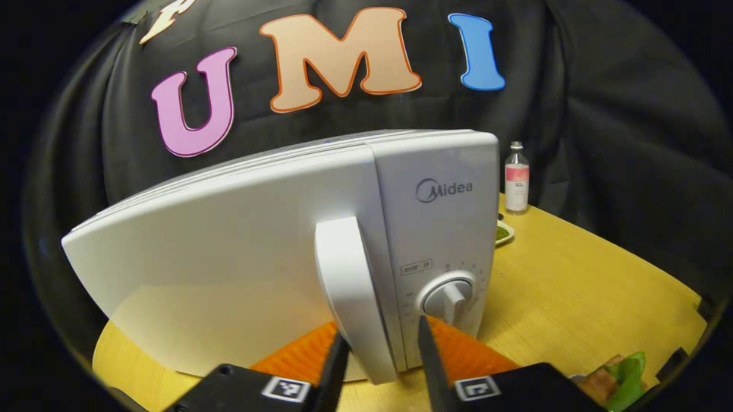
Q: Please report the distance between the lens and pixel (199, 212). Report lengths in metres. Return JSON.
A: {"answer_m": 0.104}
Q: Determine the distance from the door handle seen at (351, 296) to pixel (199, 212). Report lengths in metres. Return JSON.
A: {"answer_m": 0.090}
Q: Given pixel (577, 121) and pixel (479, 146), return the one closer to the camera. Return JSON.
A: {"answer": "pixel (479, 146)"}
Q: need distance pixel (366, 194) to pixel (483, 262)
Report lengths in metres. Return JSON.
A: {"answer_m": 0.092}
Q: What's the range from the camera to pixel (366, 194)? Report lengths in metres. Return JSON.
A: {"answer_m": 0.113}
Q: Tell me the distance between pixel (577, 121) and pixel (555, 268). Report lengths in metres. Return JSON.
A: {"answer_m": 0.599}
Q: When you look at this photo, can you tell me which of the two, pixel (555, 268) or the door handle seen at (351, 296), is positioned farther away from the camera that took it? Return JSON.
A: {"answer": "pixel (555, 268)"}
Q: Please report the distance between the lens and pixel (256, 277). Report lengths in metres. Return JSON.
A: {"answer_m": 0.121}
